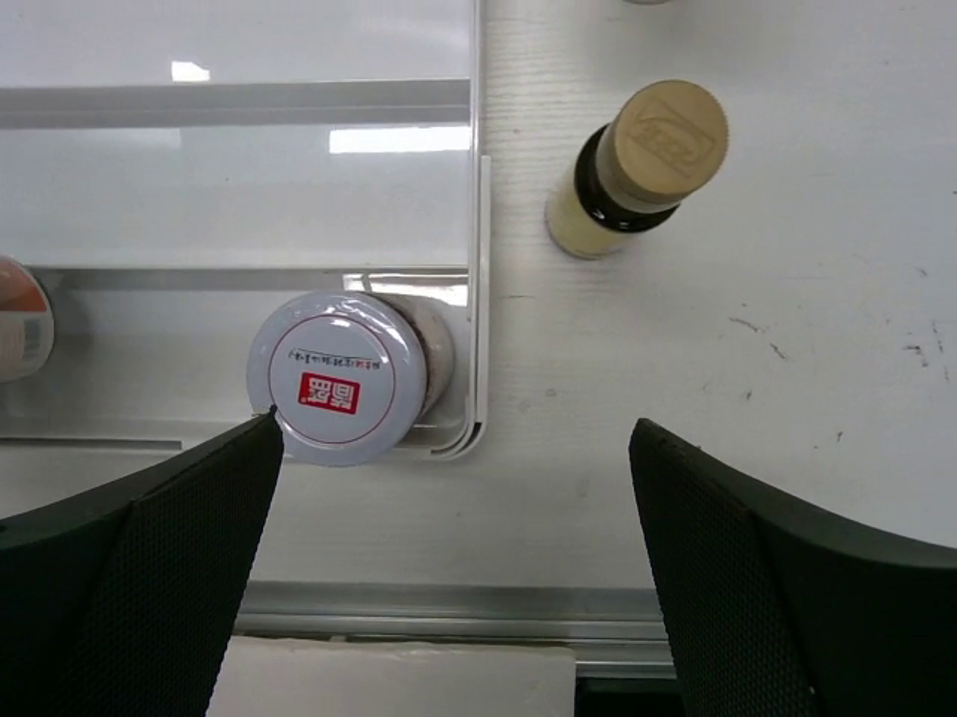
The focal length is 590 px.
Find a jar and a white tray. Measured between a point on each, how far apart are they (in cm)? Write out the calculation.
Jar: pixel (350, 365), depth ≈ 19.9 cm
White tray: pixel (217, 160), depth ≈ 28.8 cm
Difference in the image plane ≈ 13.3 cm
Depth difference = 28.8 − 19.9 = 8.9 cm
Straight-line distance = √(difference in the image plane² + depth difference²) = √(13.3² + 8.9²) = 16.0 cm
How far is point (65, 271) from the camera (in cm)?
29.9
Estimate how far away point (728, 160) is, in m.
0.282
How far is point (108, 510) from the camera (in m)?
0.086
